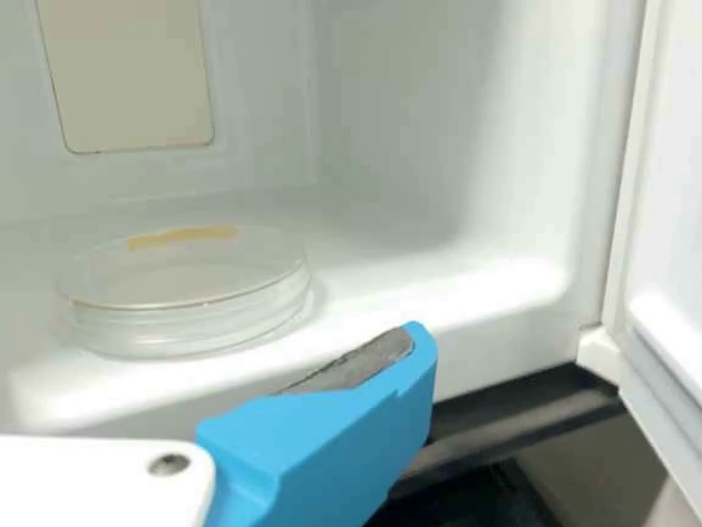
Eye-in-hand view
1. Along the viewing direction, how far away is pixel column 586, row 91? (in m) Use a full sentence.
The distance from the camera to pixel column 586, row 91 comes out to 0.201m.
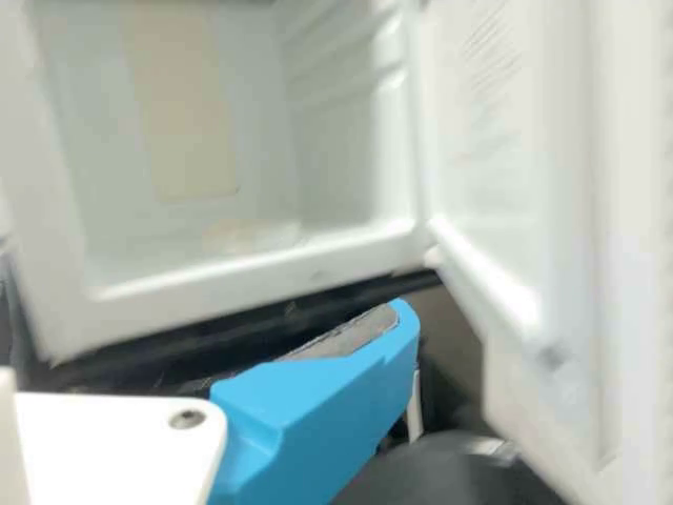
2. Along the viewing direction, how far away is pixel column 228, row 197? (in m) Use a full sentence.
The distance from the camera to pixel column 228, row 197 comes out to 0.625m.
